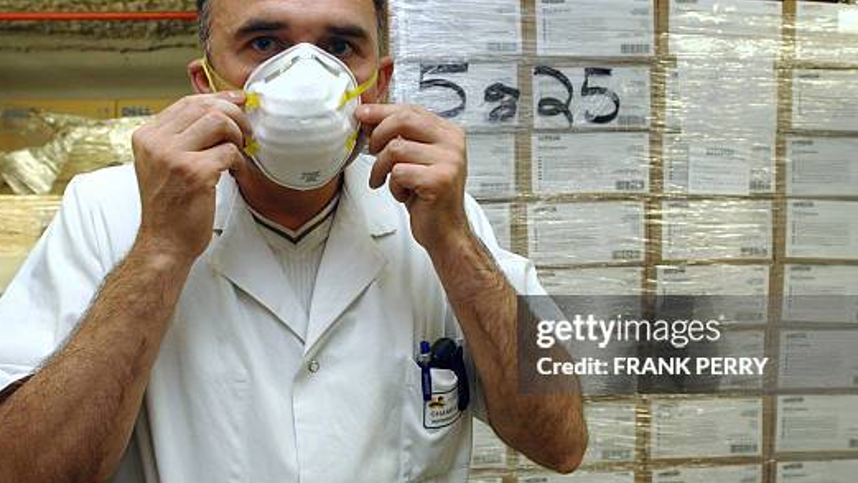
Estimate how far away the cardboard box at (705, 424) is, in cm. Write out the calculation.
Opposite edges: (649, 428), (762, 428)
True size ~ 36.9 cm
Size in the image = 762 - 649 = 113 px
Focal length ~ 660 px
Distance = focal length * true size / size in the image = 660 * 36.9 / 113 = 215.5 cm
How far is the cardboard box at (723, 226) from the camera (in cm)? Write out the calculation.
Opposite edges: (660, 230), (773, 229)
True size ~ 36.2 cm
Size in the image = sqrt((773 - 660)**2 + (230 - 229)**2) = 113 px
Distance = focal length * true size / size in the image = 660 * 36.2 / 113 = 211.4 cm
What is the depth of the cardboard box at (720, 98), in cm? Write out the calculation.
Opposite edges: (664, 100), (777, 100)
True size ~ 35.5 cm
Size in the image = 777 - 664 = 113 px
Distance = focal length * true size / size in the image = 660 * 35.5 / 113 = 207.3 cm
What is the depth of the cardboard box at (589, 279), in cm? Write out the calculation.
Opposite edges: (540, 281), (643, 281)
True size ~ 31.9 cm
Size in the image = 643 - 540 = 103 px
Distance = focal length * true size / size in the image = 660 * 31.9 / 103 = 204.4 cm
